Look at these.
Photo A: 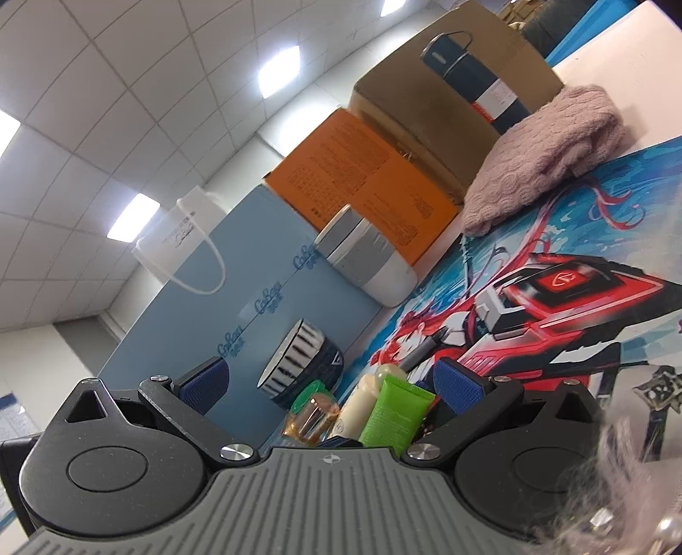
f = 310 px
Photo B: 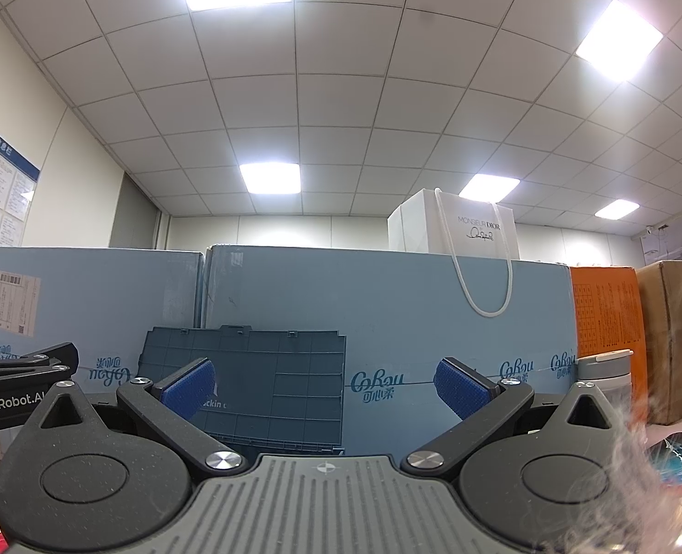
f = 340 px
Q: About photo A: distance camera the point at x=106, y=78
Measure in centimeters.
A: 134.2
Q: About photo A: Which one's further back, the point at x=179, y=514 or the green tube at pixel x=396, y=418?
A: green tube at pixel x=396, y=418
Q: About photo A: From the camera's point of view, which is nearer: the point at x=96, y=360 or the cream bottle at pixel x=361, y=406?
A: cream bottle at pixel x=361, y=406
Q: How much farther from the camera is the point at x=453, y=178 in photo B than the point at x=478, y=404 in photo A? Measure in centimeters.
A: 331.0
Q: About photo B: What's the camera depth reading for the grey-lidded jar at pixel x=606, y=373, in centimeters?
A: 31.3
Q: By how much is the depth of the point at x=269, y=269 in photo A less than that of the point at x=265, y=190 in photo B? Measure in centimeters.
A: 315.4
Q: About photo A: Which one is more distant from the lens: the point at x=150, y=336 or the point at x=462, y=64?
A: point at x=150, y=336
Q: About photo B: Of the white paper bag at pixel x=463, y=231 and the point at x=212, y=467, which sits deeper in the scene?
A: white paper bag at pixel x=463, y=231
